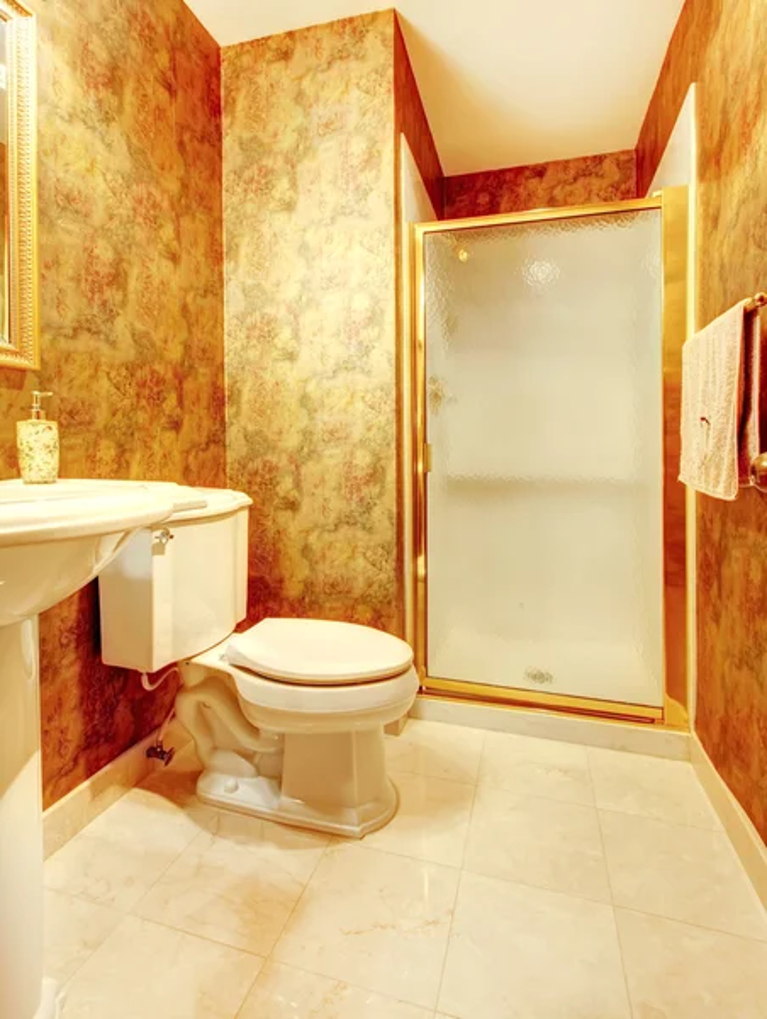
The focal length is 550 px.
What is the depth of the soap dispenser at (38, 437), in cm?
111.7
